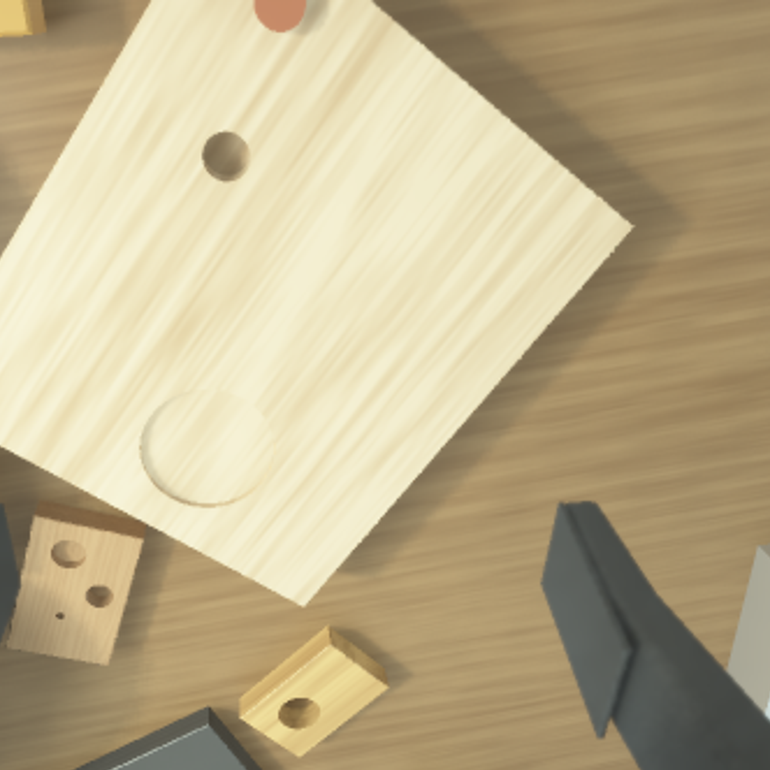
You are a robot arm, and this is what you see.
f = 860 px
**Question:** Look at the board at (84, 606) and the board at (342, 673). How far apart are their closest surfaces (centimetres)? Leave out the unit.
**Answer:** 7

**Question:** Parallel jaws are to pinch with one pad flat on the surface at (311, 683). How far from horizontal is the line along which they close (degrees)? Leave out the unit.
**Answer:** 90

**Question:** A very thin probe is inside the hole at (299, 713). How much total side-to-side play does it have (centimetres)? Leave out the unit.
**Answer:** 2

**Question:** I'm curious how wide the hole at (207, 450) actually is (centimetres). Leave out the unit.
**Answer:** 5

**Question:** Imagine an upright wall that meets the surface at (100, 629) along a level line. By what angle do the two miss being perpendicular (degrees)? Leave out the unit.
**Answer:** 0

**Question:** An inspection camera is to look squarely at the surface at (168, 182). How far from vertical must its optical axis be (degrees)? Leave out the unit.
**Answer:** 0

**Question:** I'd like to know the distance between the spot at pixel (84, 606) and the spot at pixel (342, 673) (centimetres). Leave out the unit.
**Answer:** 13

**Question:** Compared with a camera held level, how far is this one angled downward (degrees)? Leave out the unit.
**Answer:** 64

